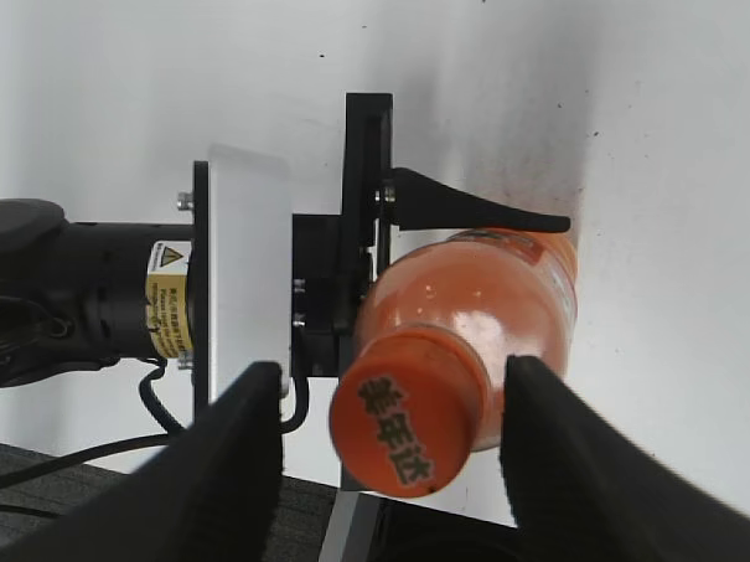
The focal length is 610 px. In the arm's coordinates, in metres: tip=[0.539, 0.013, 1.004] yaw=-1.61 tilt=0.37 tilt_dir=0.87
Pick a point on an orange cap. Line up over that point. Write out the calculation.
Orange cap: at (405, 408)
Going straight down, the gripper lands at: (393, 403)
Gap right in the picture: about 0.004 m
Gap up in the picture: about 0.002 m
Picture right, in the arm's axes = (cos(yaw), sin(yaw)) = (cos(-1.61), sin(-1.61)) = (-0.039, -0.999)
Picture up, in the arm's axes = (-sin(yaw), cos(yaw)) = (0.999, -0.039)
Move = gap right * picture right + gap up * picture up = 0.004 * (-0.039, -0.999) + 0.002 * (0.999, -0.039) = (0.002, -0.004) m
Goal = tip + move = (0.539, 0.013) + (0.002, -0.004) = (0.541, 0.009) m
Distance to move = sqrt(0.002^2 + (-0.004)^2) = 0.004 m
Lined up before the move (within 0.02 m)? 0.004 < 0.02, so yes
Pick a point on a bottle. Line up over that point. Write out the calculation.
Bottle: at (484, 297)
Going straight down, the gripper lands at: (393, 403)
Gap right in the picture: about 0.012 m
Gap up in the picture: about 0.013 m
Picture right, in the arm's axes = (cos(yaw), sin(yaw)) = (cos(-1.61), sin(-1.61)) = (-0.039, -0.999)
Picture up, in the arm's axes = (-sin(yaw), cos(yaw)) = (0.999, -0.039)
Move = gap right * picture right + gap up * picture up = 0.012 * (-0.039, -0.999) + 0.013 * (0.999, -0.039) = (0.013, -0.012) m
Goal = tip + move = (0.539, 0.013) + (0.013, -0.012) = (0.552, 0.001) m
Distance to move = sqrt(0.013^2 + (-0.012)^2) = 0.018 m
Lined up before the move (within 0.02 m)? 0.018 < 0.02, so yes
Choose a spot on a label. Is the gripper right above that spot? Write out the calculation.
Label: at (169, 261)
Going straight down, the gripper lands at: (393, 403)
Gap right in the picture: about -0.110 m
Gap up in the picture: about 0.009 m
Picture right, in the arm's axes = (cos(yaw), sin(yaw)) = (cos(-1.61), sin(-1.61)) = (-0.039, -0.999)
Picture up, in the arm's axes = (-sin(yaw), cos(yaw)) = (0.999, -0.039)
Move = gap right * picture right + gap up * picture up = -0.110 * (-0.039, -0.999) + 0.009 * (0.999, -0.039) = (0.013, 0.110) m
Goal = tip + move = (0.539, 0.013) + (0.013, 0.110) = (0.552, 0.123) m
Distance to move = sqrt(0.013^2 + 0.110^2) = 0.111 m
Lined up (within 0.02 m)? 0.111 >= 0.02, so no
